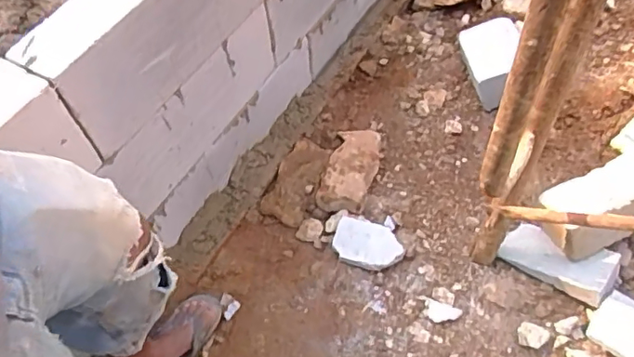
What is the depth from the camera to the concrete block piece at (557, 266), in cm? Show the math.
Edges: (508, 232), (615, 286)
True span parallel to the image plane ≈ 23.2 cm
Apparent span = √((615 − 508)² + (286 − 232)²) = 120 px
Focal length ≈ 550 px
Depth = focal length × true span ÷ apparent span = 550 × 23.2 ÷ 120 = 106.3 cm
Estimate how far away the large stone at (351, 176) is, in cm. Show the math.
Edges: (366, 129), (335, 211)
True span parallel to the image plane ≈ 20.7 cm
Apparent span = √((366 − 335)² + (211 − 129)²) = 88 px
Depth = focal length × true span ÷ apparent span = 550 × 20.7 ÷ 88 = 129.4 cm
